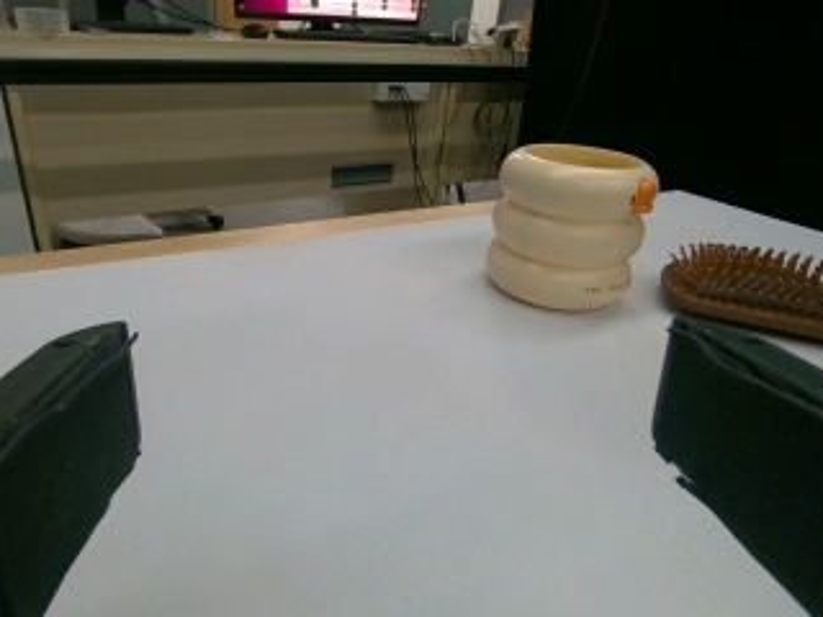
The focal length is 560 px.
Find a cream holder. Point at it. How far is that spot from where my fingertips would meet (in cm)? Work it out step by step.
Where the fingertips would meet: at (385, 345), depth ≈ 11.4 cm
Cream holder: at (579, 188), depth ≈ 34.3 cm
Ahead = object depth − fingertip depth = 34.3 − 11.4 = 22.9 cm
Right of the fingertips ≈ 14.0 cm
Down from the fingertips ≈ -8.1 cm
Distance = √(ahead² + right² + down²) = √(22.9² + 14.0² + (-8.1)²) = 28.0 cm
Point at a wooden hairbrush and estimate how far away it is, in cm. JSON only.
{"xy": [752, 286], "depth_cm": 38.4}
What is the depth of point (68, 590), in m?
0.186
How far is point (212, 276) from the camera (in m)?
0.418
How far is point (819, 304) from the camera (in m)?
0.361
